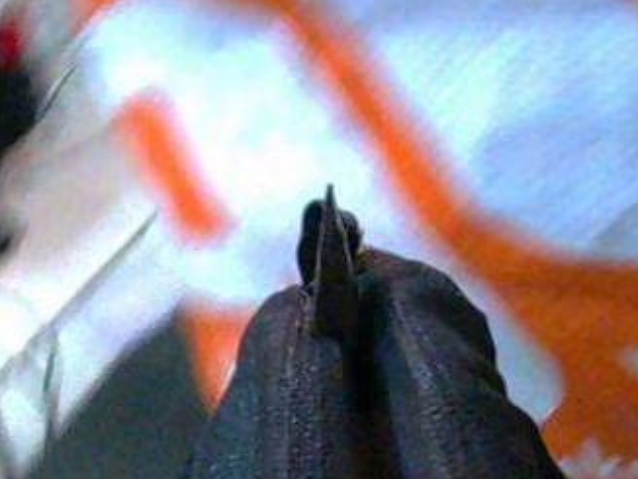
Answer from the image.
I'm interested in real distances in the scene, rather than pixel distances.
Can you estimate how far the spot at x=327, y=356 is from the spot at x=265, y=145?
17.3 cm

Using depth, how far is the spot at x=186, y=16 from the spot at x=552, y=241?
12.3 cm

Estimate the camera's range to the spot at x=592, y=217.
19.6 cm

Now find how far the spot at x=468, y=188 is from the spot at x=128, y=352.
29.5 cm

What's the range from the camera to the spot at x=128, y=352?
45.0 cm

